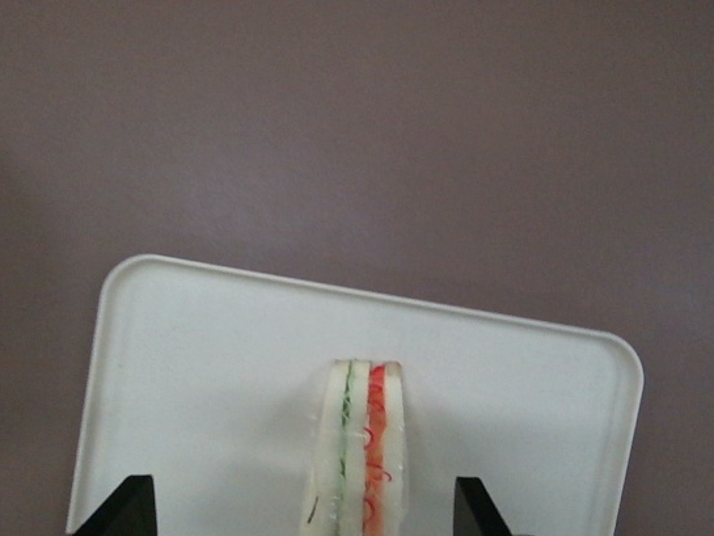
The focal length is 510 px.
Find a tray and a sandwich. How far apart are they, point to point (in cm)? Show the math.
Tray: at (186, 382), depth ≈ 35.4 cm
Sandwich: at (357, 478), depth ≈ 28.1 cm
Difference across the image ≈ 12.6 cm
Depth difference = 35.4 − 28.1 = 7.3 cm
Distance = √(difference across the image² + depth difference²) = √(12.6² + 7.3²) = 14.6 cm
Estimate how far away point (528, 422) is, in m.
0.360
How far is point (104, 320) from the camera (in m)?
0.349
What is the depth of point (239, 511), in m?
0.358
